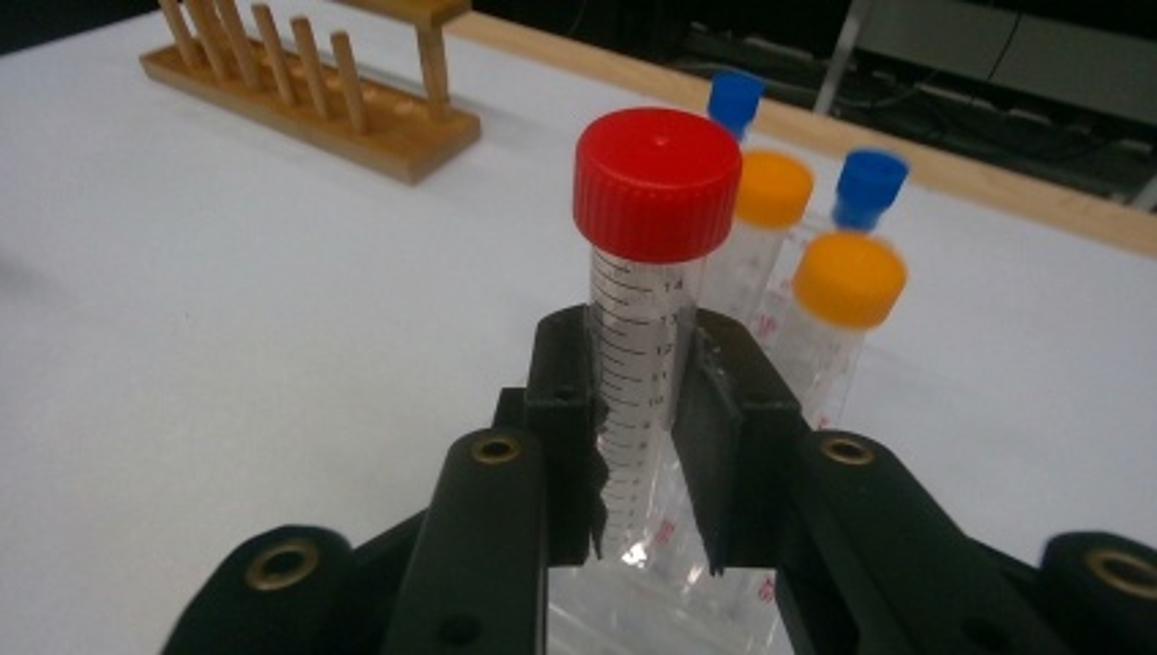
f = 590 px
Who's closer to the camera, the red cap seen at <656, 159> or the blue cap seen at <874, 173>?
the red cap
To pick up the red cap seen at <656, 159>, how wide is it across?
about 0.7 in
